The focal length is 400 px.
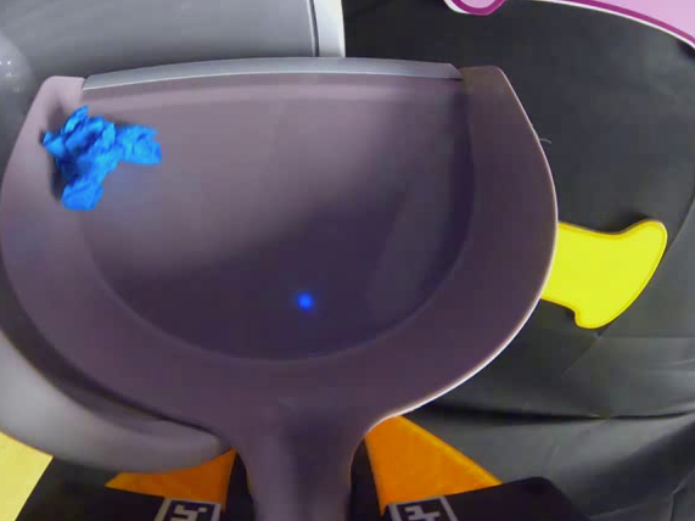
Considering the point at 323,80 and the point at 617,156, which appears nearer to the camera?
the point at 323,80

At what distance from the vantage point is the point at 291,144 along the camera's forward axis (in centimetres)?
16.1

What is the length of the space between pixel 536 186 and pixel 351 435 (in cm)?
12.6

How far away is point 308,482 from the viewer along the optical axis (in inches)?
3.72

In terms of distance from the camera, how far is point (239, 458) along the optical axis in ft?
0.33

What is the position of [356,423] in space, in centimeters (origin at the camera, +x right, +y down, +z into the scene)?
(0.4, 6.0, 11.7)

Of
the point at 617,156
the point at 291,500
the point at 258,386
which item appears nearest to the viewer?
the point at 291,500

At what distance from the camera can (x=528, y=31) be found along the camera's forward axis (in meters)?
0.32

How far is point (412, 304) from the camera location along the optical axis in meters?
0.16

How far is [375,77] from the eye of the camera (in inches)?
6.40

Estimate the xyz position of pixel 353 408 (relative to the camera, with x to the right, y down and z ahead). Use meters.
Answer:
(0.003, 0.057, 0.124)

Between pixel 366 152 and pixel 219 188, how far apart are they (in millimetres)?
67

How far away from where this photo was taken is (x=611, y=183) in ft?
1.33

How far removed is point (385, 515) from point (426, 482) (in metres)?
0.02

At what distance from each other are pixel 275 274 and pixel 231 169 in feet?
0.18

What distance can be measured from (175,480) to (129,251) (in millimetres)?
109

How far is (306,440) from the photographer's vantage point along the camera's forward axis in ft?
0.36

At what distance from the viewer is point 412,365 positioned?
13.9cm

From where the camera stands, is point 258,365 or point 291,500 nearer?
point 291,500

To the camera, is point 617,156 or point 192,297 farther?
point 617,156

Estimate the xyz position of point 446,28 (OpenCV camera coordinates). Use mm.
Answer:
(115, -276, 338)

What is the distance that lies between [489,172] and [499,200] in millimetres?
16

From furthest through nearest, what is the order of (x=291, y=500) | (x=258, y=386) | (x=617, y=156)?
(x=617, y=156), (x=258, y=386), (x=291, y=500)
